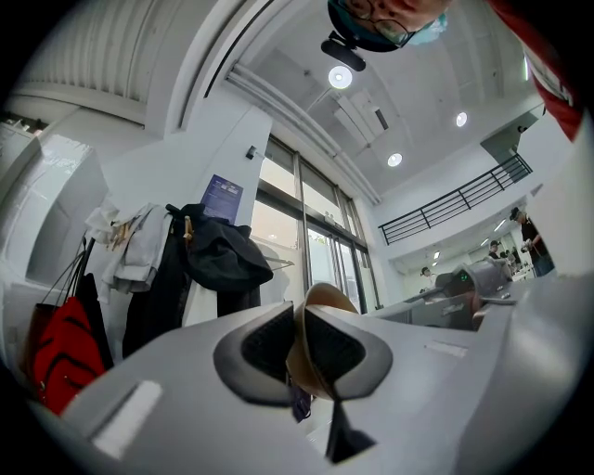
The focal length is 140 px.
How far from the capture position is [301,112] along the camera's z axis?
8.441 ft

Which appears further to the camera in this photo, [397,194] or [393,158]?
[397,194]

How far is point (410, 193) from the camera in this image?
14.083ft

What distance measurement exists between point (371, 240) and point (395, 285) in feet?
5.784

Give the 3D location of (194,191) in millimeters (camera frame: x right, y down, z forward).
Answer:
(-773, -331, 916)

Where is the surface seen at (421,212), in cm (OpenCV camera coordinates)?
(438.9, -74.9, 383.0)

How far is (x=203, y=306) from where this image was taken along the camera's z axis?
0.392 metres

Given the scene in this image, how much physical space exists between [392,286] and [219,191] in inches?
184.62

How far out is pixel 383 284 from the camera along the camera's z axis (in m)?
3.201

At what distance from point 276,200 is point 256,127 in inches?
51.42

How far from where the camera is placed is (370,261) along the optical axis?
12.068ft

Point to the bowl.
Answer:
[327,296]

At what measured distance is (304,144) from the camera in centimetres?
313.7

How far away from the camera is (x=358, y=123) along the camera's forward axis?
120.11 inches

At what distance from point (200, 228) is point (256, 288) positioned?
1.233 feet

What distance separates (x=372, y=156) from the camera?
4028mm

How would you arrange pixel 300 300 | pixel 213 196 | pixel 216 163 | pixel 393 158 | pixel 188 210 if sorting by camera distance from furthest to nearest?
pixel 393 158, pixel 300 300, pixel 216 163, pixel 213 196, pixel 188 210

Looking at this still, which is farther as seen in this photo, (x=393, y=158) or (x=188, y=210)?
(x=393, y=158)
